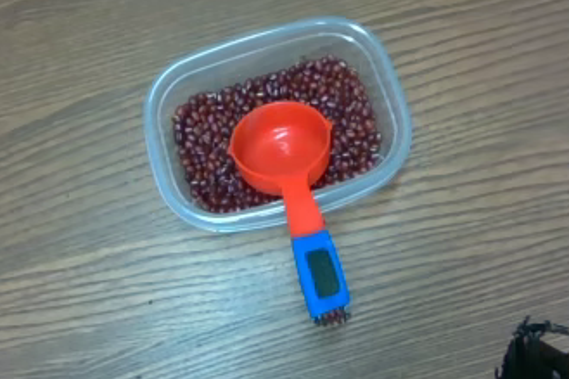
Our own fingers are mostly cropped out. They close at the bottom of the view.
gripper tip distance to the orange scoop near (279, 147) (cm): 29.2
the blue grip depth estimate (cm): 30.4
the blue grip horizontal side vs hand: right
